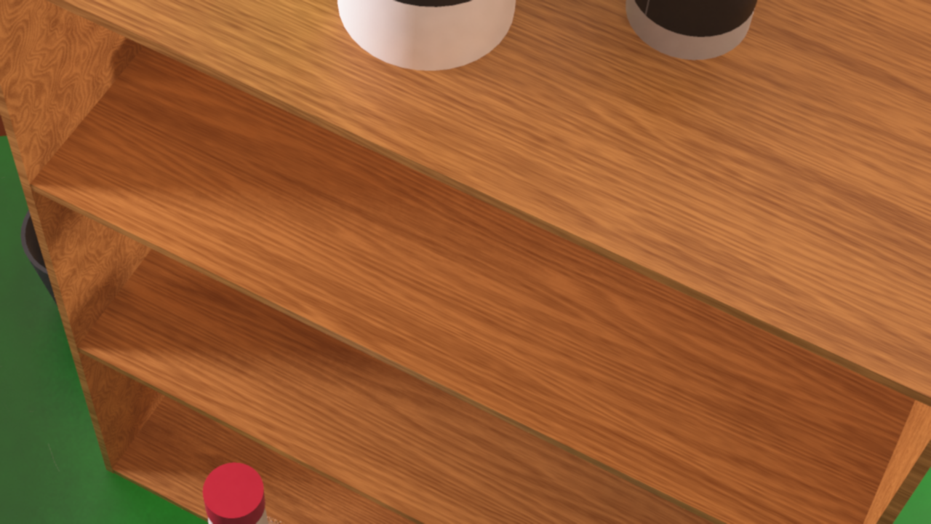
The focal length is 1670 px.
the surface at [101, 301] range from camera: 100.8 cm
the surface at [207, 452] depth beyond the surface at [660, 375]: 33.9 cm
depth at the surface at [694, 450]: 79.8 cm
